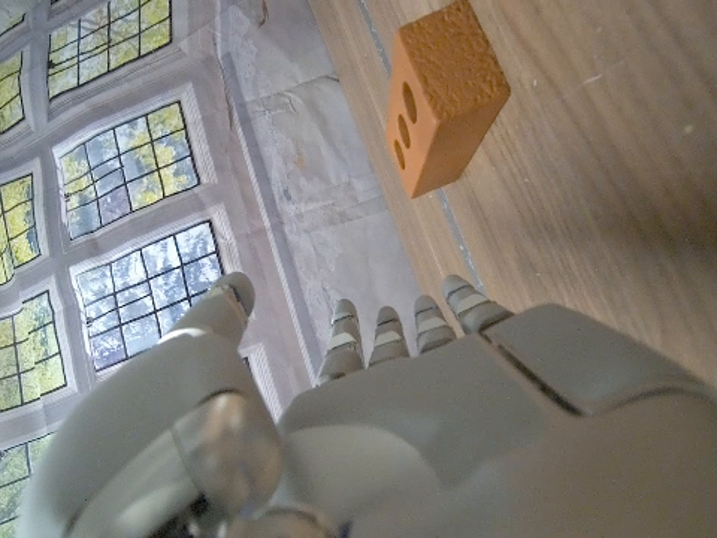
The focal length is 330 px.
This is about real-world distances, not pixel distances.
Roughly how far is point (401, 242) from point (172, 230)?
1.299 feet

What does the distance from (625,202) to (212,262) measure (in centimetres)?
54.3

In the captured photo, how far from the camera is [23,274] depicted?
0.58 metres

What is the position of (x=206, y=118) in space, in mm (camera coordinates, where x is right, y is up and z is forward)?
(-278, 251, 593)

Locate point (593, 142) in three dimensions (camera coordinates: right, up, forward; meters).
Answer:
(0.087, 0.043, 0.132)

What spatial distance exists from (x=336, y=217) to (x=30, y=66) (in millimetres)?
725

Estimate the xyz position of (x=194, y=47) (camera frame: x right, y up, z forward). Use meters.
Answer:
(-0.313, 0.388, 0.621)

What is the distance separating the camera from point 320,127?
59.7cm

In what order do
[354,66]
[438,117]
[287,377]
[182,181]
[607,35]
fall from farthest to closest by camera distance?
[182,181]
[287,377]
[354,66]
[438,117]
[607,35]

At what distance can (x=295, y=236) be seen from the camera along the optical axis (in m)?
0.56

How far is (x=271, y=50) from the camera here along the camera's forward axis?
0.62m

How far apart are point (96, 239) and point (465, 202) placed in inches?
25.09

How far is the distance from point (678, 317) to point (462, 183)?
0.506 ft

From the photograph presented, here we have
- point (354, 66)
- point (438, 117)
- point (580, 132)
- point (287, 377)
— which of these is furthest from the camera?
point (287, 377)

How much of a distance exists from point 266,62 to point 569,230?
2.051 feet

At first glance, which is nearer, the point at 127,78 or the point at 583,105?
the point at 583,105

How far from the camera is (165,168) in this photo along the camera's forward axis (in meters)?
0.58

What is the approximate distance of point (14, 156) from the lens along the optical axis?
625 mm

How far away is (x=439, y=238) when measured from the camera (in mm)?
355

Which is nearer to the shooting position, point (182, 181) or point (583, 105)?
point (583, 105)

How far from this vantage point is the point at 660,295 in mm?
127

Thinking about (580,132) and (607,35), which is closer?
(607,35)

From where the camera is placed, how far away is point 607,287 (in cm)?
15.1
